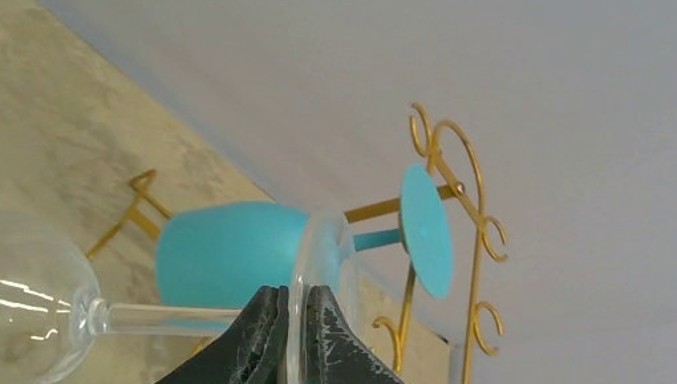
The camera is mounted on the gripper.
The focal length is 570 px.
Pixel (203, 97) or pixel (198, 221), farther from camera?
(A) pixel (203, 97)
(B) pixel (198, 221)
(A) pixel (203, 97)
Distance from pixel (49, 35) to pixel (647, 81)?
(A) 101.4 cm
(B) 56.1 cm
(B) 56.1 cm
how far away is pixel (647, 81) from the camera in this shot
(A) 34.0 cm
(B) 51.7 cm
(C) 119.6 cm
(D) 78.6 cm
(B) 51.7 cm
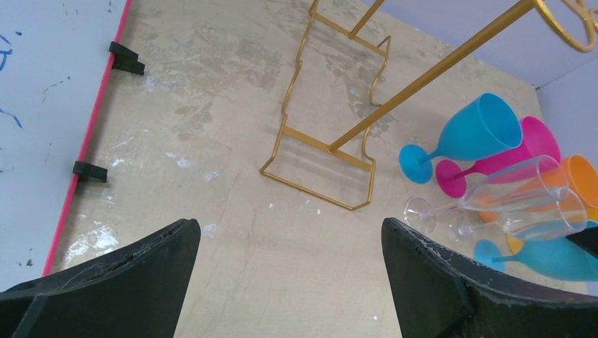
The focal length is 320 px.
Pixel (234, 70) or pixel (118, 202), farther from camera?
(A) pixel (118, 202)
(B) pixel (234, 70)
(B) pixel (234, 70)
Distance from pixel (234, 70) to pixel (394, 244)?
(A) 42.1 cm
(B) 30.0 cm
(A) 42.1 cm
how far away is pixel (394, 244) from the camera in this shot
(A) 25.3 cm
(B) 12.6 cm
(B) 12.6 cm
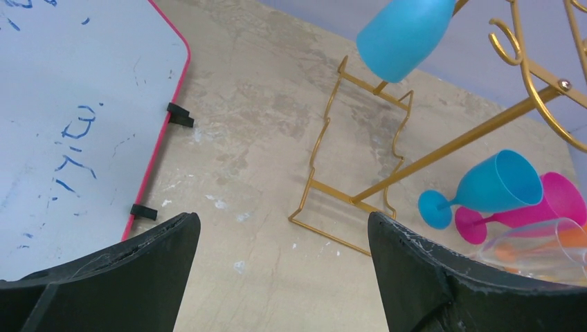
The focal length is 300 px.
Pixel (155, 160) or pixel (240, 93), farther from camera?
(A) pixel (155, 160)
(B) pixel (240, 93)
(B) pixel (240, 93)
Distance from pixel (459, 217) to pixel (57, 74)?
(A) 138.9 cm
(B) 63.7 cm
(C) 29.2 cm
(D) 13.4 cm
(B) 63.7 cm
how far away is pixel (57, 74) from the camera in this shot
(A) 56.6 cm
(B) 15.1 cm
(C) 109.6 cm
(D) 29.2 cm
(D) 29.2 cm
